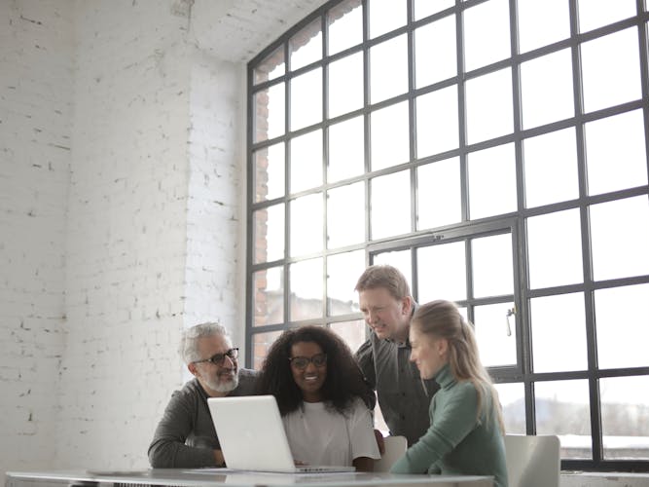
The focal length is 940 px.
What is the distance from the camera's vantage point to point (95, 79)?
6.93m

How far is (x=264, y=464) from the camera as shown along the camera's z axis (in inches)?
125

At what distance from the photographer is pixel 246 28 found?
6067 millimetres

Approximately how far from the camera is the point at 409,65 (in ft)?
17.1

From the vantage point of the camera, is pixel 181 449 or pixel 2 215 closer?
pixel 181 449

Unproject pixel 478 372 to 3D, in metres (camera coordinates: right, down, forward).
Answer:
(0.50, 0.42, 3.06)

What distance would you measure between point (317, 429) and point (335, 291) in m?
2.04

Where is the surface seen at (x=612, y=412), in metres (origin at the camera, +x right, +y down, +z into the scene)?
(1.23, 0.72, 4.02)

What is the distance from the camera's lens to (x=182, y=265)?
5.92 m

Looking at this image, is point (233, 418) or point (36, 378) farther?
point (36, 378)

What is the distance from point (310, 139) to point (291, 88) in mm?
442

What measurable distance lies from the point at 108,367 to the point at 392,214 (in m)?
2.41

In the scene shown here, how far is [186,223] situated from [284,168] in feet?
2.35

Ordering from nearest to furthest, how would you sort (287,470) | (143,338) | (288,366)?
1. (287,470)
2. (288,366)
3. (143,338)

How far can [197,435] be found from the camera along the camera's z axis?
3925 mm

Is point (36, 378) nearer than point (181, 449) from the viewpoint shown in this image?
No

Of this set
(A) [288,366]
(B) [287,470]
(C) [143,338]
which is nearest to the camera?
(B) [287,470]

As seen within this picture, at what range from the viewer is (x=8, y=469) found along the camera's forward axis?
6425mm

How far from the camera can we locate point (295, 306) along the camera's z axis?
578cm

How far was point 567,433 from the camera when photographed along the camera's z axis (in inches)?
165

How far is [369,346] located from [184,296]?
83.9 inches

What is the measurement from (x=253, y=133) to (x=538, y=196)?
95.7 inches

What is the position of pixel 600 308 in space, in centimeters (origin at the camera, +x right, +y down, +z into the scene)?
(121, 28, 412)
